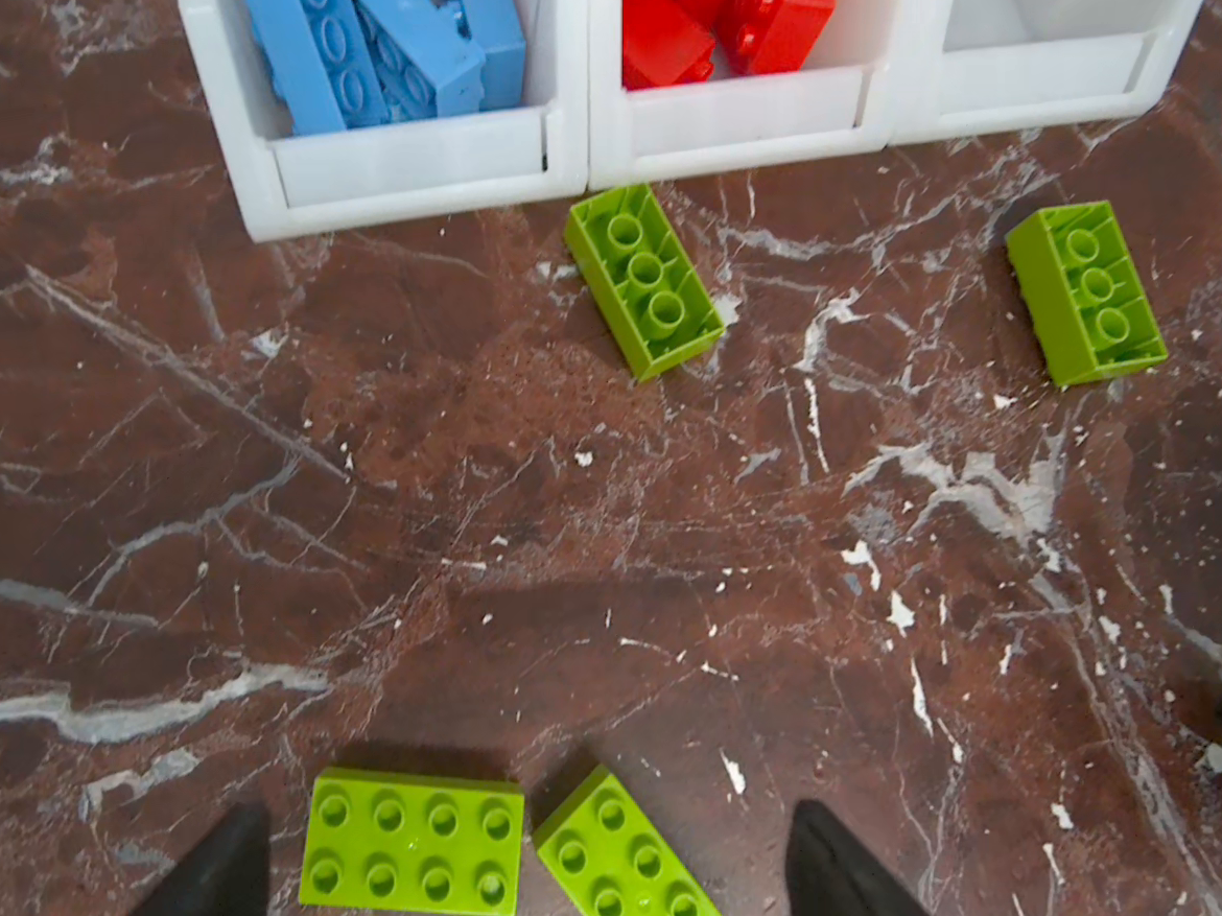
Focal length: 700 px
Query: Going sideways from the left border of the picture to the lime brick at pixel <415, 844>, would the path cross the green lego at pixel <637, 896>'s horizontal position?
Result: no
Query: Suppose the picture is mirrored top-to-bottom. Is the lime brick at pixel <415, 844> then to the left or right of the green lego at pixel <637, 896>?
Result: left
